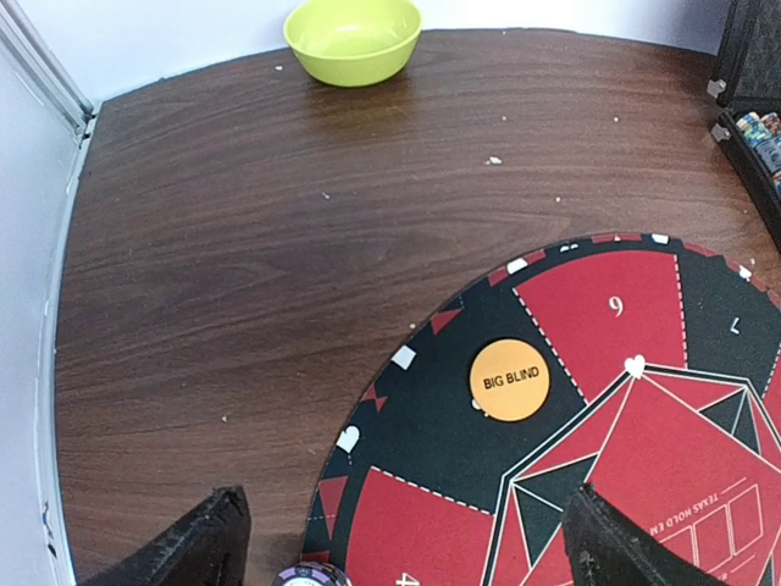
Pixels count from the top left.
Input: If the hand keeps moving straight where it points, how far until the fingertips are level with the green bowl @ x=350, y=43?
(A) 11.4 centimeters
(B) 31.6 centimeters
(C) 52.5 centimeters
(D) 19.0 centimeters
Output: (B)
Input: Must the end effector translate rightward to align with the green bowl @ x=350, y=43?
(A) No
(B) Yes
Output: (A)
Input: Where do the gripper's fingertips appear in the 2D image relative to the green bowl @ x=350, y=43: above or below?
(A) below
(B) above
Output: (A)
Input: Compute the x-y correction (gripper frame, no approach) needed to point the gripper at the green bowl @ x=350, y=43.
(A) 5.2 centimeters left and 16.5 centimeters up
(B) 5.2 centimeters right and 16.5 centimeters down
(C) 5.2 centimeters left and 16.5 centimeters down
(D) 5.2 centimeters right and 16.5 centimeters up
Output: (A)
